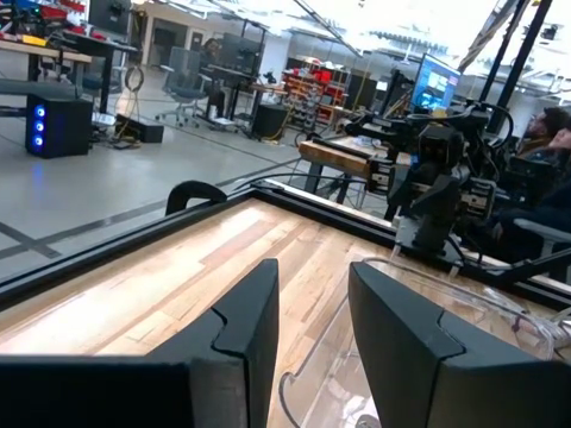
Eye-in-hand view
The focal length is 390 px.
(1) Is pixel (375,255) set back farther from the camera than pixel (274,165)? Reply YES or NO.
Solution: NO
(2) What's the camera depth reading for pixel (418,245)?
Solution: Depth: 76.1 centimeters.
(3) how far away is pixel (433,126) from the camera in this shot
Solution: About 57.4 centimeters from the camera.
